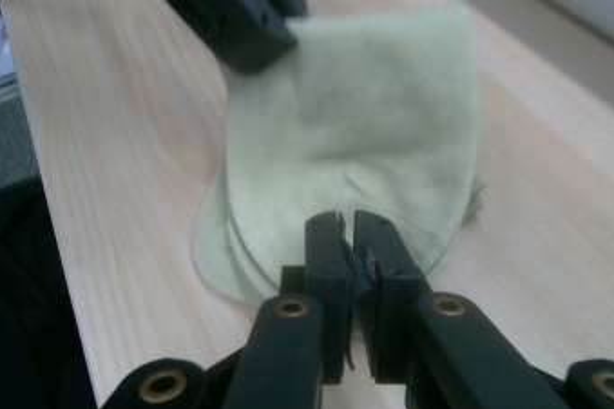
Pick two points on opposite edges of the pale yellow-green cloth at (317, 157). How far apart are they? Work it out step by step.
Real size: about 7.0 cm
Opposite edges: (223, 166), (475, 144)
Size in the image = sqrt((475 - 223)^2 + (166 - 144)^2) = 253 px
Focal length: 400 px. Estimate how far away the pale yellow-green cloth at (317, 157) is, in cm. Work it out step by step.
Depth = focal length * real size / size in the image = 400 * 7.0 / 253 = 11.1 cm
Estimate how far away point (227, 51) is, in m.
0.101
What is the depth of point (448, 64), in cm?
9.2
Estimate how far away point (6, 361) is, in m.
0.202
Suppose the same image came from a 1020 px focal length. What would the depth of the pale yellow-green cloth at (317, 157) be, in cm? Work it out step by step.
Depth = focal length * real size / size in the image = 1020 * 7.0 / 253 = 28.2 cm
